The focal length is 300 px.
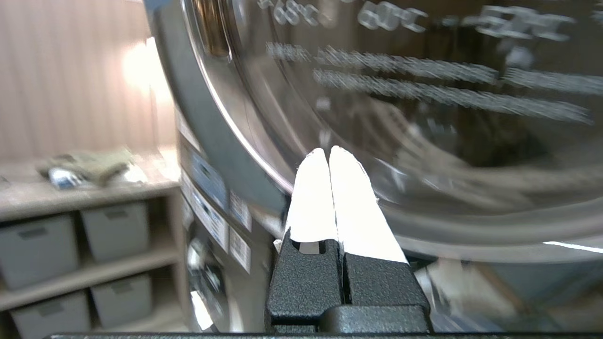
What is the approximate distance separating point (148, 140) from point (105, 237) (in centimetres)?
50.2

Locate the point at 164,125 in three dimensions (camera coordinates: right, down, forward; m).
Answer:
(-0.707, -0.223, 1.564)

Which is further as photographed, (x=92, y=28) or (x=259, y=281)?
(x=92, y=28)

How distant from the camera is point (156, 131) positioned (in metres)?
1.555

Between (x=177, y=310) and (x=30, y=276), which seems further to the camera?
(x=177, y=310)

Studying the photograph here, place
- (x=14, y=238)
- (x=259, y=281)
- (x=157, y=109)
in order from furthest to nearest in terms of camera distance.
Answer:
(x=157, y=109) > (x=14, y=238) > (x=259, y=281)

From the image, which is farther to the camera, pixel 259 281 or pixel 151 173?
pixel 151 173

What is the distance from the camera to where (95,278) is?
4.551ft

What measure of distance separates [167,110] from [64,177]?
1.758 ft

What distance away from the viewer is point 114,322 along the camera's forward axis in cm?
153.0

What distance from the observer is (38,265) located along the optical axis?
124.1cm

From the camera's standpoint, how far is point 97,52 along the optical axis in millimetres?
1338

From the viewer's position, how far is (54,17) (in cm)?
123.6

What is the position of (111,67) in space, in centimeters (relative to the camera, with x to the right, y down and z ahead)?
(-86.6, -46.3, 137.8)

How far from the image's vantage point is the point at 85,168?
126.2 centimetres

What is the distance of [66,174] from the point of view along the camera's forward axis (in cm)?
123.2

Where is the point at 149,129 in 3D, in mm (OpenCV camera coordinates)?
(-772, -200, 1538)

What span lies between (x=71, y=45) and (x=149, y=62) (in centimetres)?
29.7

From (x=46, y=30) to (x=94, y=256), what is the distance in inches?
38.58

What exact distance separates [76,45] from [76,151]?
0.475 metres

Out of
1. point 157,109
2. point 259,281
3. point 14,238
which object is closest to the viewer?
point 259,281

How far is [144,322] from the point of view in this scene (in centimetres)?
160.9

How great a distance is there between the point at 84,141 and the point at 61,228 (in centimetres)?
42.6
